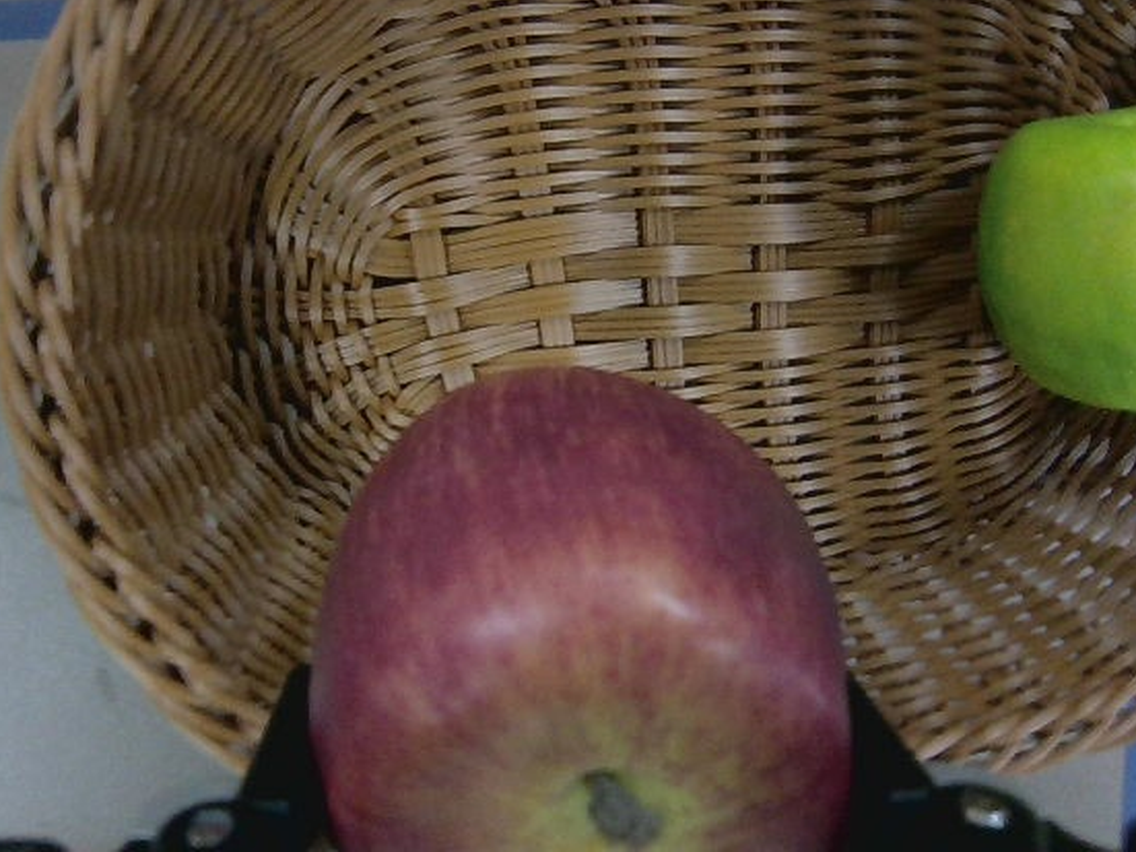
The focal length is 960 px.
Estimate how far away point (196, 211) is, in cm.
23.0
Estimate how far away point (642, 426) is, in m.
0.132
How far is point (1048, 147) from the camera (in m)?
0.237
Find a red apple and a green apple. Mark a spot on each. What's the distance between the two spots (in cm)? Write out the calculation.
Red apple: at (576, 650), depth ≈ 11.4 cm
Green apple: at (1060, 244), depth ≈ 23.1 cm
Difference across the image ≈ 14.2 cm
Depth difference = 23.1 - 11.4 = 11.7 cm
Distance = √(difference across the image² + depth difference²) = √(14.2² + 11.7²) = 18.4 cm
